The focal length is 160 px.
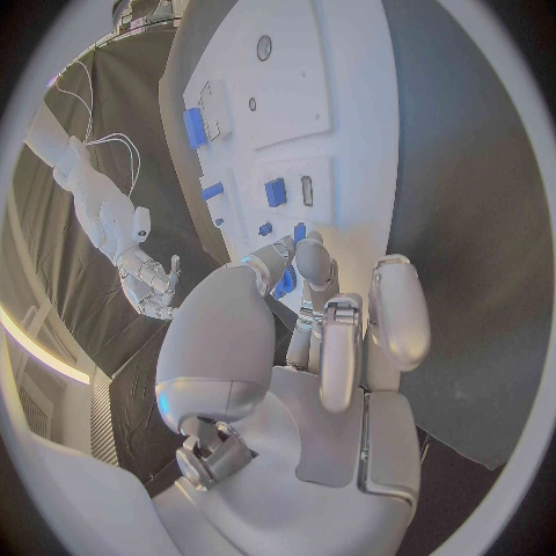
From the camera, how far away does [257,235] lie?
0.270m

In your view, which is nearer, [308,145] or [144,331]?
[308,145]

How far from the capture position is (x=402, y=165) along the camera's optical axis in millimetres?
80

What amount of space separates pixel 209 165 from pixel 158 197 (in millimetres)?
960

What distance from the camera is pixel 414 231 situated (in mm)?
95

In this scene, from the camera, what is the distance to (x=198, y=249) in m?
1.268

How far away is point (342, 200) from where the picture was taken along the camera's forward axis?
0.419 ft

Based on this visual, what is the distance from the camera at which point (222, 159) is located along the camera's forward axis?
0.234 meters

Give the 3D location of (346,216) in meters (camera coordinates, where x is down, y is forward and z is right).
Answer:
(-0.046, 0.132, 0.060)

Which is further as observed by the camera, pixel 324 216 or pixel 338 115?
pixel 324 216

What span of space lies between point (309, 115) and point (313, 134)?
1.5cm

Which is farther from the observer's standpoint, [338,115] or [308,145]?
[308,145]

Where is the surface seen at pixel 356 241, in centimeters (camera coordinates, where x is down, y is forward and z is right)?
(-2.9, 13.7, 7.1)

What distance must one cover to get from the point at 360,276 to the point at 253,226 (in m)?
0.191

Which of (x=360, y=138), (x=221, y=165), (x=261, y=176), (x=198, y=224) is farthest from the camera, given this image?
(x=198, y=224)

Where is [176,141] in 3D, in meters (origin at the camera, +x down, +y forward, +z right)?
(-0.374, 0.385, -0.354)

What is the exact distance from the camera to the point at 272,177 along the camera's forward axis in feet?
0.554

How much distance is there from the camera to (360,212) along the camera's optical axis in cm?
12.0

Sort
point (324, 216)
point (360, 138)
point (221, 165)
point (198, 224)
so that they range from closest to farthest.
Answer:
point (360, 138) → point (324, 216) → point (221, 165) → point (198, 224)

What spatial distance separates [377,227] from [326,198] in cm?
4.9

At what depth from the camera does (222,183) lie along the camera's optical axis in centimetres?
25.0

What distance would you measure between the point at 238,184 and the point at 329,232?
0.170 metres

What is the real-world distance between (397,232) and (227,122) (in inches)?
9.35
